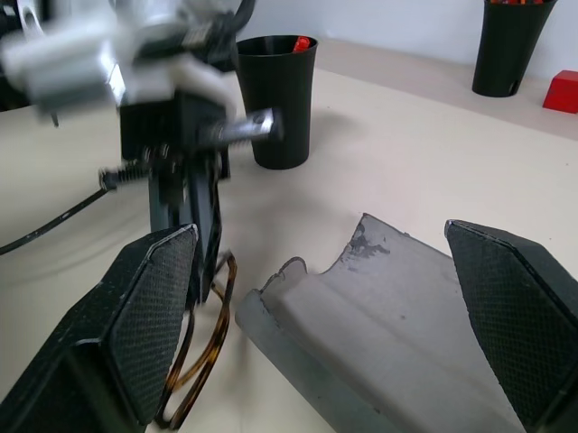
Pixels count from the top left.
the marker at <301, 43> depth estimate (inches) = 12.8
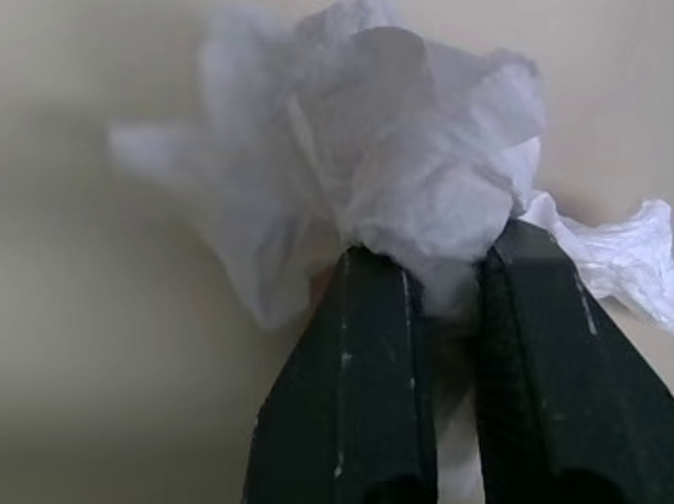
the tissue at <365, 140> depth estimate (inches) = 3.4
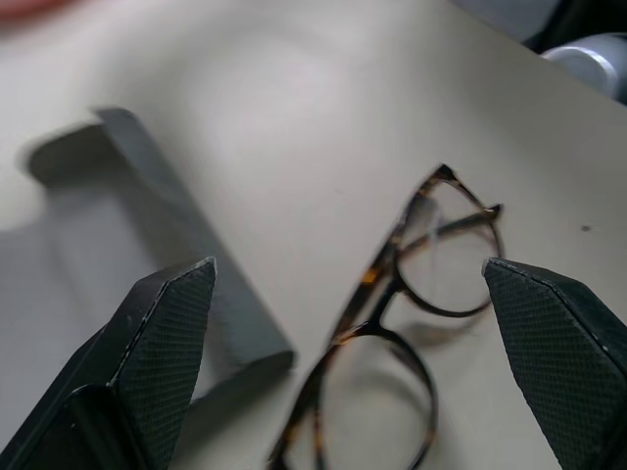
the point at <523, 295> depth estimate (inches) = 3.3
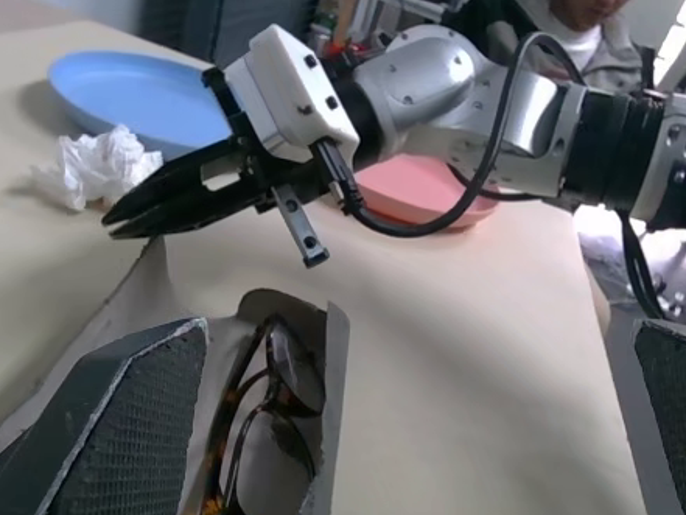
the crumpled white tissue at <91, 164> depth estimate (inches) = 15.4
